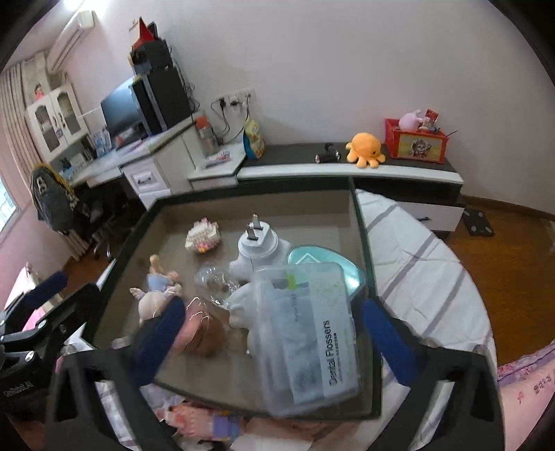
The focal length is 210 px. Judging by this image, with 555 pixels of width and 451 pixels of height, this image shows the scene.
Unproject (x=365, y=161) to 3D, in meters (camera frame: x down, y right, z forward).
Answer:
(-0.360, 0.431, 0.892)

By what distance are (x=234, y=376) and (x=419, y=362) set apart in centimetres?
15.0

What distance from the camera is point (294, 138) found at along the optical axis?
1.20 metres

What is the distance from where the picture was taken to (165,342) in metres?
0.08

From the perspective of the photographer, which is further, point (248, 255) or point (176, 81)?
point (176, 81)

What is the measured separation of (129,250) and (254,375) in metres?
0.22

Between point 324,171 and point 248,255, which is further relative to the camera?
point 324,171

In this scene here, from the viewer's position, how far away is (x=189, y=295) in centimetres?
22.5

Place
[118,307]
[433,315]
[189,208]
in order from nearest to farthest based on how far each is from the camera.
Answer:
[433,315] < [118,307] < [189,208]

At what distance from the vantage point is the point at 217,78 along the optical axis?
987mm

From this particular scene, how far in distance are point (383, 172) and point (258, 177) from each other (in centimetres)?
59.7

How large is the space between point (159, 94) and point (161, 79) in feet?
0.34

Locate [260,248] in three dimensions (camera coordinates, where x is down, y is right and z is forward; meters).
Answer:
(0.009, -0.011, 0.184)

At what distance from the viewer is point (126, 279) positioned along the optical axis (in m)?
0.23

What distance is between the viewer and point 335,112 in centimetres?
101.8

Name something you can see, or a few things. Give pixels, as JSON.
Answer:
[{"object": "clear dental flosser box", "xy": [309, 333]}]

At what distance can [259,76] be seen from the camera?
0.95 meters

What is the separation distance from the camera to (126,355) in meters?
0.06
